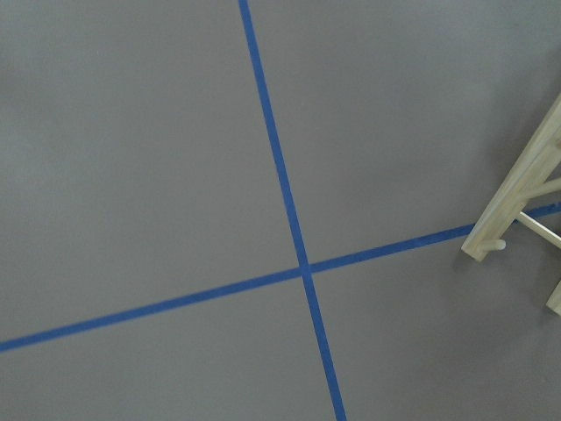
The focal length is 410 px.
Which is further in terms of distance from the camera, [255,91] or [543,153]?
[255,91]

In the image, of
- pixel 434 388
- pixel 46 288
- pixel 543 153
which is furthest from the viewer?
pixel 46 288

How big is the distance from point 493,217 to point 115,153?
15.57 inches

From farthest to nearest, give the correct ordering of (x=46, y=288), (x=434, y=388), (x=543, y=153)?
(x=46, y=288)
(x=434, y=388)
(x=543, y=153)

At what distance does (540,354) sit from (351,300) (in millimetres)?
195

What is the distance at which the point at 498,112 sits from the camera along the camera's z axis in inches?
16.98

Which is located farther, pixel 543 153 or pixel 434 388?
pixel 434 388

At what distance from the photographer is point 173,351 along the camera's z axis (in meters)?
0.422

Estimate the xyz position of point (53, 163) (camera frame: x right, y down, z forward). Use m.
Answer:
(-0.249, -0.054, 0.447)

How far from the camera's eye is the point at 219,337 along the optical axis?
1.384 feet

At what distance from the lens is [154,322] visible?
42.6 centimetres

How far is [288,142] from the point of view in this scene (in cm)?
43.8

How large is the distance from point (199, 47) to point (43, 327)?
1.133ft

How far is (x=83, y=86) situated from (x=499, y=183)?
46.2cm

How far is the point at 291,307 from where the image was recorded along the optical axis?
42.2cm

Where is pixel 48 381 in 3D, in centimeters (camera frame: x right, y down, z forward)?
(-24.3, 17.6, 42.5)

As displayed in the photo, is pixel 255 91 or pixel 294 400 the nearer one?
pixel 294 400

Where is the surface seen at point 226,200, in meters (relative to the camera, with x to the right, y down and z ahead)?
(-0.058, -0.013, 0.435)

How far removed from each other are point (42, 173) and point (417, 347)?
44.0 cm

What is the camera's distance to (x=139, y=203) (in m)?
0.439

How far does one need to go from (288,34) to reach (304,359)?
0.347 metres

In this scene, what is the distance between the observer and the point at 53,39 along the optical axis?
46.0 centimetres

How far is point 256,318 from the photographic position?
42.2 cm
